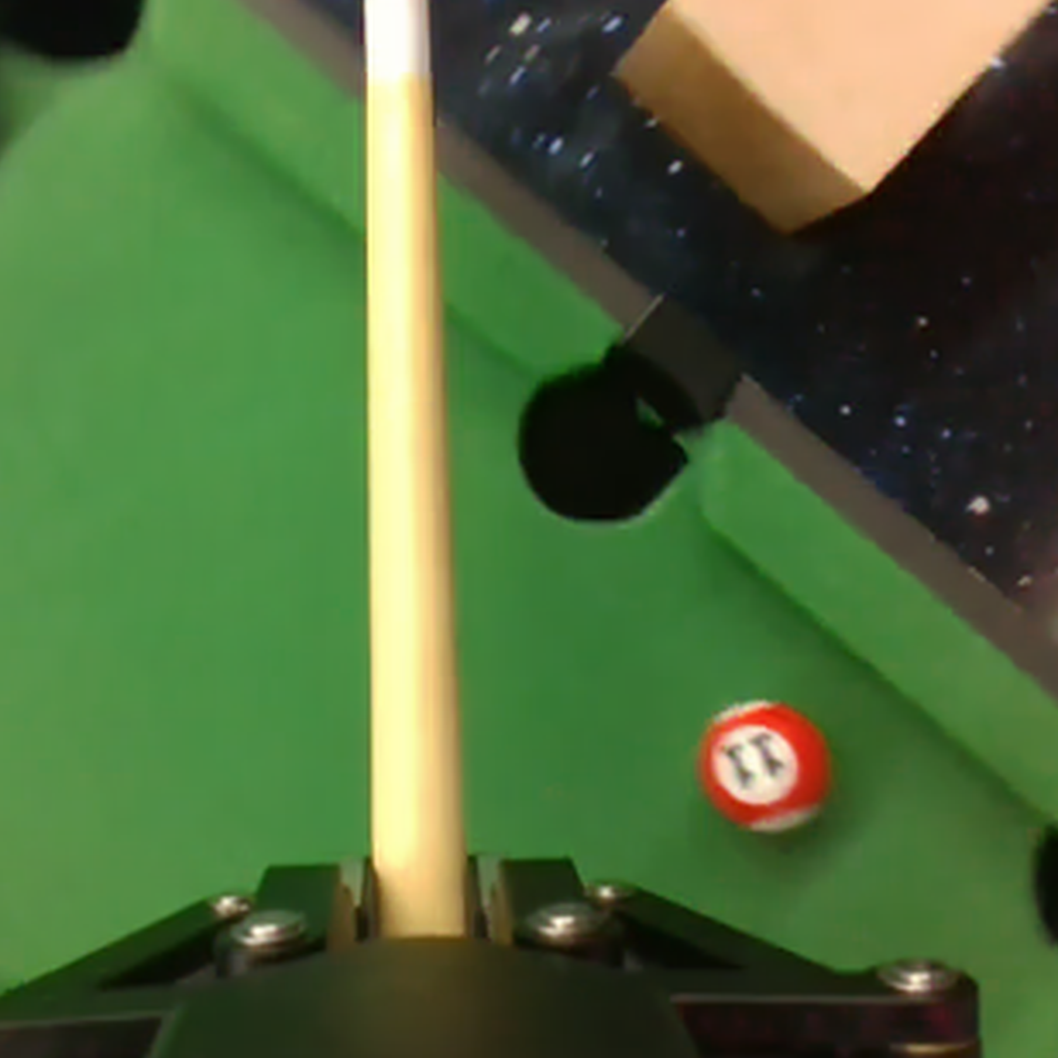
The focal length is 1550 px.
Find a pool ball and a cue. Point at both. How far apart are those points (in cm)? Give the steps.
Pool ball: at (760, 760), depth ~ 29.9 cm
Cue: at (417, 802), depth ~ 16.3 cm
Offset across the image ~ 6.7 cm
Depth offset = 29.9 - 16.3 = 13.6 cm
Total distance = sqrt(offset across the image**2 + depth offset**2) = sqrt(6.7**2 + 13.6**2) = 15.2 cm
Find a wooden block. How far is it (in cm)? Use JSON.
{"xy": [843, 12], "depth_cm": 31.7}
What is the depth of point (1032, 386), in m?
0.380
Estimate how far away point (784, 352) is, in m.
0.375
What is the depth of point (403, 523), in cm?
17.8
